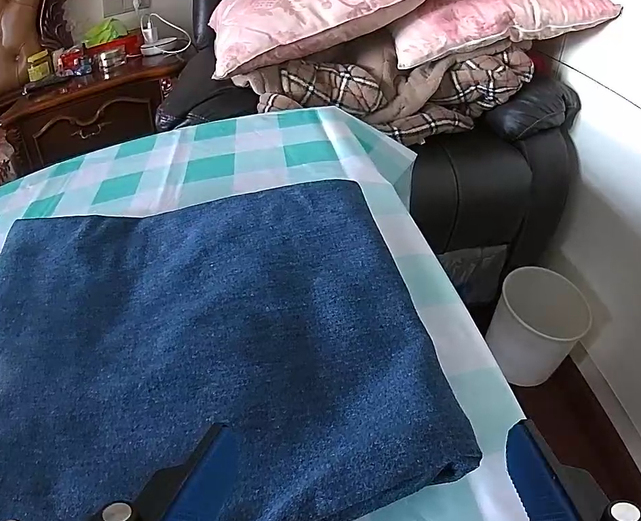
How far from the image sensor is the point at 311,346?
221 millimetres

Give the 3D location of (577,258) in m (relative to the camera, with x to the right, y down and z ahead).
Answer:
(0.624, -0.024, 0.890)

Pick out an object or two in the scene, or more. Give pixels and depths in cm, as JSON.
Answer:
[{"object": "denim pants", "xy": [195, 365], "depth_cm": 21.1}]

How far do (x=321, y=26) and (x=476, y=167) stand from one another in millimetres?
402

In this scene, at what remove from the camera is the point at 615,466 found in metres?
0.734

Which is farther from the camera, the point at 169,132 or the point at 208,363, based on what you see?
the point at 169,132

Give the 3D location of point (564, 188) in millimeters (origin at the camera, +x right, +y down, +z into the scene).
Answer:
(534, -180, 814)

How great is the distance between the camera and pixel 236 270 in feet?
0.841

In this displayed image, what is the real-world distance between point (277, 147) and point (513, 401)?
37.6 centimetres

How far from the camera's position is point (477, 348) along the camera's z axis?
254mm

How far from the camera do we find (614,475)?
72.2 centimetres

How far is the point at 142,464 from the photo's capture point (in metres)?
0.172

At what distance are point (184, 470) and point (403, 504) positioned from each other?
0.456 ft

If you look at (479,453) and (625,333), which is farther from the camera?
(625,333)

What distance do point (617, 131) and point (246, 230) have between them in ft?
2.734

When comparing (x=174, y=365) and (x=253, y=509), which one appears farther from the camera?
(x=174, y=365)

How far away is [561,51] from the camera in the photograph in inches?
31.33

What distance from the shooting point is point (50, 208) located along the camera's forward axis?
428mm
